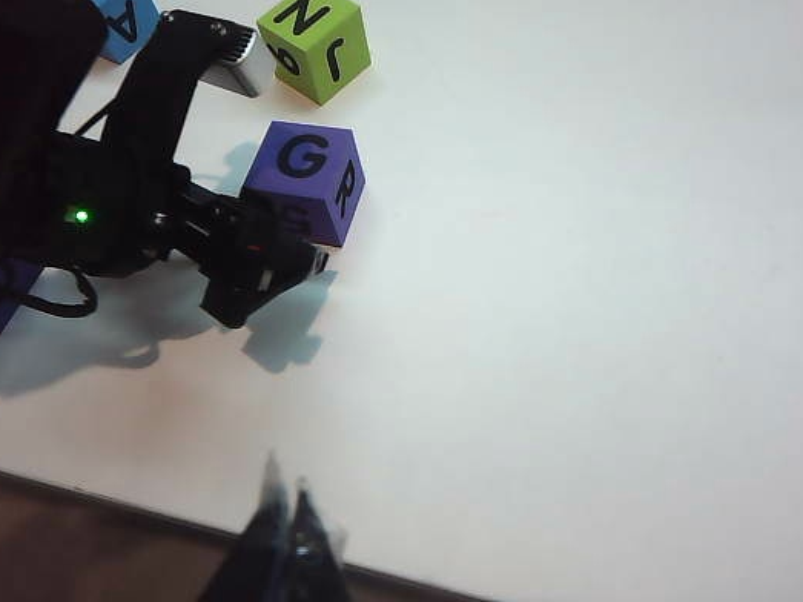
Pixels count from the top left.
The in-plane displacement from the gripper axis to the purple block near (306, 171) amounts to 0.9 inches to the left and 3.7 inches down.
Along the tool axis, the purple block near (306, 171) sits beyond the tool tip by 11.3 inches.
